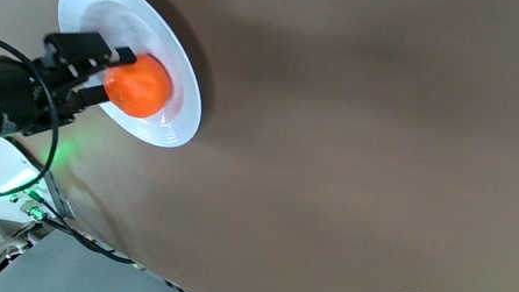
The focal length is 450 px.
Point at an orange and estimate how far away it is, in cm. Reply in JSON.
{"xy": [139, 87], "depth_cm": 50.4}
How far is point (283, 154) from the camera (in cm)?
51.5
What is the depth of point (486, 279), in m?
0.455
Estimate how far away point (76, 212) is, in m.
1.005
